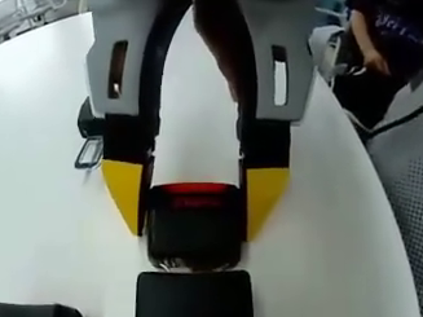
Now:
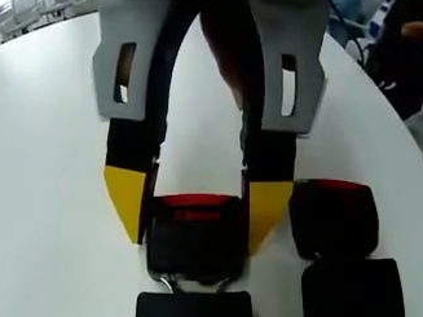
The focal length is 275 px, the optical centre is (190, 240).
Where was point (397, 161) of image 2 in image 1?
[324, 150]
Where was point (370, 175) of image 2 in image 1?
hidden
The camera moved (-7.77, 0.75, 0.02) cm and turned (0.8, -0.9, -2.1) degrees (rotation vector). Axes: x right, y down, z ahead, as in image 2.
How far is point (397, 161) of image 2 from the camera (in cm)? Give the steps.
Match in image 1: (324, 150)
Lens distortion: too large to triangulate
Depth ≈ 19.4 cm
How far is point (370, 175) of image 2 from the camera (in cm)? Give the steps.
Match in image 1: hidden, so can't triangulate
Depth ≈ 18.5 cm
